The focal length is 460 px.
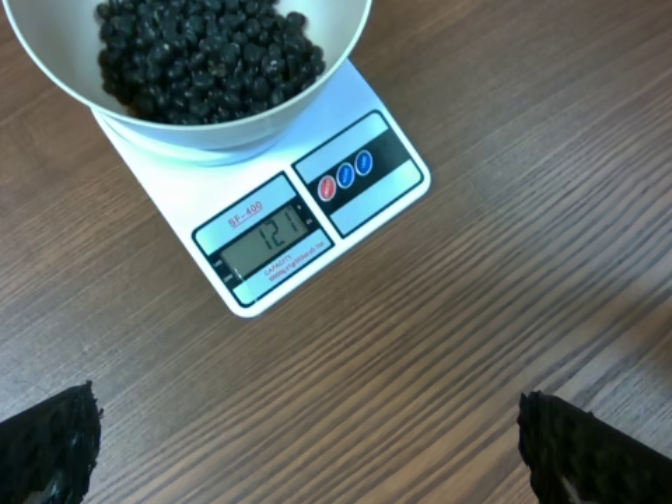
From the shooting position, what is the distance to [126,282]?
0.275 metres

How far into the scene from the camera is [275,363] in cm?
27.8

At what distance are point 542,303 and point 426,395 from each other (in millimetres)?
100

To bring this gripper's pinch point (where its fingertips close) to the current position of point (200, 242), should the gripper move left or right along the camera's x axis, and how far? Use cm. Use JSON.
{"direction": "left", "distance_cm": 7.5}

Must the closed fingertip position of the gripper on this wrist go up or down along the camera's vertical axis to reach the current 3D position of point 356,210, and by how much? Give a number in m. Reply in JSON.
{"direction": "up", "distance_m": 0.059}

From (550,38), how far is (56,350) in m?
0.398

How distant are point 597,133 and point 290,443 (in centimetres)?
29.9

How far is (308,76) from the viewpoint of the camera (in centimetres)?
24.9

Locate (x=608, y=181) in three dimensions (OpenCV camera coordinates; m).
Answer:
(0.192, -0.050, 0.325)

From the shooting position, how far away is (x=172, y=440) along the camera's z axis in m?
0.264

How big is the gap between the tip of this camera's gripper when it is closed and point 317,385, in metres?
0.190

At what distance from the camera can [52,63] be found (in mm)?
195

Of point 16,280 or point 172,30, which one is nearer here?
point 172,30

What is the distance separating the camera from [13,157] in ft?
0.912

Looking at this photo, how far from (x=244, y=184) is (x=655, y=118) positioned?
0.303 meters

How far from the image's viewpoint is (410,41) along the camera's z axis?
32.5cm

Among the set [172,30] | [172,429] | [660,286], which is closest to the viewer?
[172,30]

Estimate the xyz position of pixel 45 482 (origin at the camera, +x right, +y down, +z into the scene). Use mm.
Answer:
(-52, 42, 79)

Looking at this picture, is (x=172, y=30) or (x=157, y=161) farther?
(x=157, y=161)

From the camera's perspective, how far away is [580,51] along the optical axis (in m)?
0.340

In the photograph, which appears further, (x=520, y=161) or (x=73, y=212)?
(x=520, y=161)

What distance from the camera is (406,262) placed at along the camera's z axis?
29.8 cm

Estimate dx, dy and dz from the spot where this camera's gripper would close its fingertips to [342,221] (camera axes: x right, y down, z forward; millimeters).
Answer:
(8, -52, 185)

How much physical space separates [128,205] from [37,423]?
230 mm

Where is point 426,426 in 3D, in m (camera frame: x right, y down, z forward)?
(0.056, 0.108, 0.284)

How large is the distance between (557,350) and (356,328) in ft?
0.442

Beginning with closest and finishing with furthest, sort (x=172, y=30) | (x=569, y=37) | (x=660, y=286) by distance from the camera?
(x=172, y=30)
(x=660, y=286)
(x=569, y=37)
